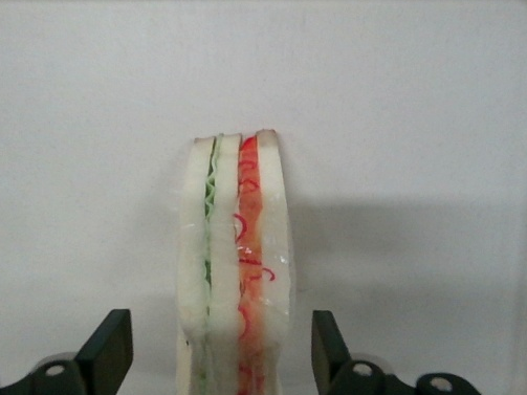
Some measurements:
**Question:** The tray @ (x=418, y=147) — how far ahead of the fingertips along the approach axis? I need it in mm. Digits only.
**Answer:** 78

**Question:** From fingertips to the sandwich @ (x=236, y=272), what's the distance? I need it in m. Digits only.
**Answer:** 0.023

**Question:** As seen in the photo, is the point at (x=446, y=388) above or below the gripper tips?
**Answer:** below

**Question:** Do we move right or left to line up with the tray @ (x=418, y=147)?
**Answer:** right

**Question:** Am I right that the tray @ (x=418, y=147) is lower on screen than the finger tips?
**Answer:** no

